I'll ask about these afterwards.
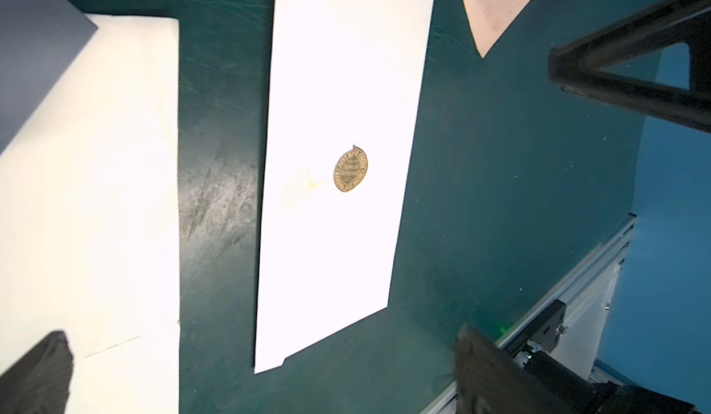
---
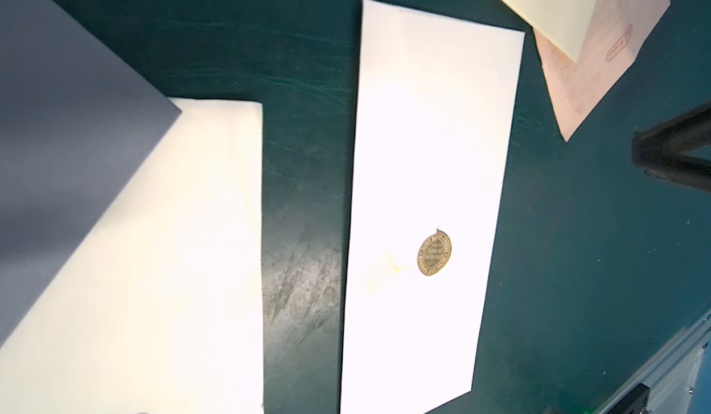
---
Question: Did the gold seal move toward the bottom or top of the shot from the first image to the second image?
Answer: Bottom

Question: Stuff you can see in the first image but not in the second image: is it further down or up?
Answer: Down

